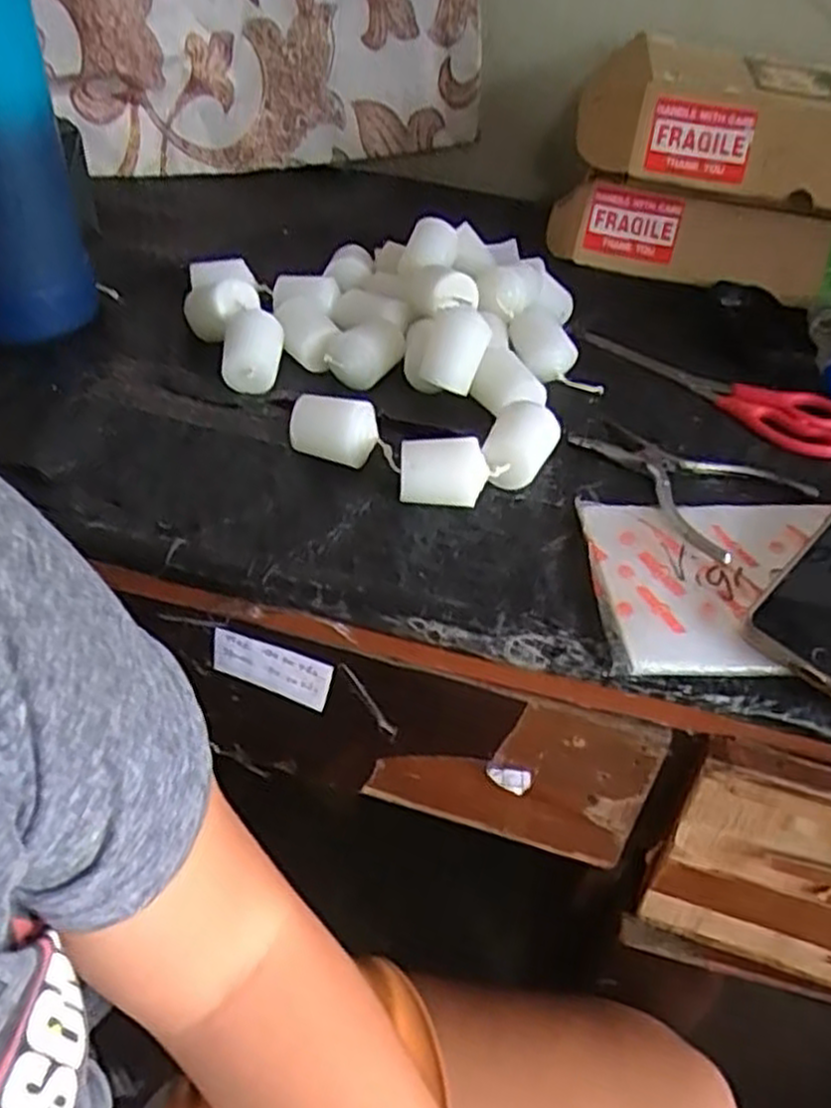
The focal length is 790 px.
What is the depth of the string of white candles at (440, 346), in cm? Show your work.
Edge pixels: (183, 311), (572, 311)
Real span parallel to the image plane ~ 26.6 cm
Span in pixels = 572 - 183 = 389 px
Depth = focal length * real span / span in pixels = 790 * 26.6 / 389 = 54.0 cm
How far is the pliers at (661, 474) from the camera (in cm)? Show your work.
Edge pixels: (567, 438), (819, 497)
Real span parallel to the image plane ~ 15.6 cm
Span in pixels = sqrt((819 - 567)**2 + (497 - 438)**2) = 259 px
Depth = focal length * real span / span in pixels = 790 * 15.6 / 259 = 47.6 cm
